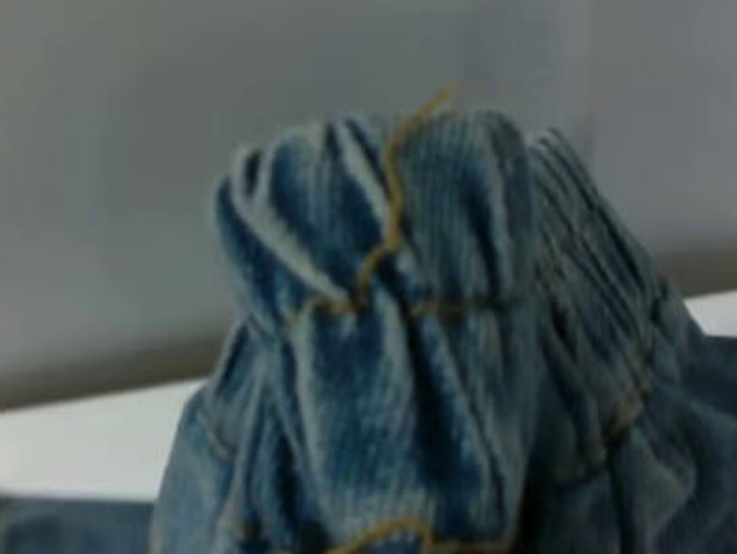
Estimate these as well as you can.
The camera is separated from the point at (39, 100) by 276 mm.
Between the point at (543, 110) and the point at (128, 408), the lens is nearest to the point at (543, 110).
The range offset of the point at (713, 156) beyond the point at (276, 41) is 40 mm.
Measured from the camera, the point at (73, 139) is 286 mm away.
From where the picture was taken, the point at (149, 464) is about 340 mm away.
